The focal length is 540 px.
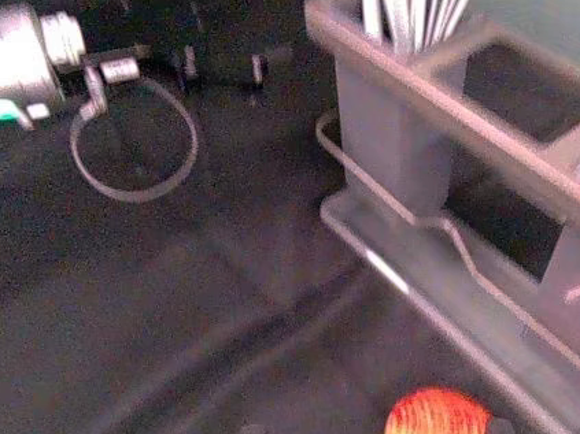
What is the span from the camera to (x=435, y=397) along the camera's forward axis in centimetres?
27.7

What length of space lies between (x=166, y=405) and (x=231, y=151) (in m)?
0.213

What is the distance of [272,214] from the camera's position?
0.400 meters

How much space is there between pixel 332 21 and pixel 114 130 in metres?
0.277

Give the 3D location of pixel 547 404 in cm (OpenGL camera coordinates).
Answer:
(13.8, -10.1, -27.3)

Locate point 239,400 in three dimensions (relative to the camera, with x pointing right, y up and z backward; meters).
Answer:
(-0.029, -0.106, -0.311)

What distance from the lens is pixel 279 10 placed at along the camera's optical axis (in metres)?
0.593

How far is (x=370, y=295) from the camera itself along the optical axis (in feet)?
1.133

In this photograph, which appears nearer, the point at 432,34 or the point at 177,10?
the point at 432,34

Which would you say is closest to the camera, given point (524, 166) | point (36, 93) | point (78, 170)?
point (524, 166)

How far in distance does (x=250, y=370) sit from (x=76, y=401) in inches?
4.06

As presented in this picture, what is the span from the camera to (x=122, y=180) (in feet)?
1.440

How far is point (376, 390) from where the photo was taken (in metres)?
0.304

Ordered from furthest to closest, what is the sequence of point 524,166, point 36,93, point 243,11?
point 243,11, point 36,93, point 524,166

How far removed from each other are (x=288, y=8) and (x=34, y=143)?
29.1 centimetres

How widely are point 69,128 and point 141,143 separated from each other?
74 millimetres

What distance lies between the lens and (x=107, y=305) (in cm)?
36.4

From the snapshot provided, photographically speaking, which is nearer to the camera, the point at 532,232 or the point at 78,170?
the point at 532,232

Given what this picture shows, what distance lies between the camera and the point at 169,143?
0.462 m

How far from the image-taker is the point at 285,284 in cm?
35.9

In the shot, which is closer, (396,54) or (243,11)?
(396,54)

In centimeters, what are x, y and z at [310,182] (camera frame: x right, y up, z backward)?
(1.6, 2.6, -41.6)
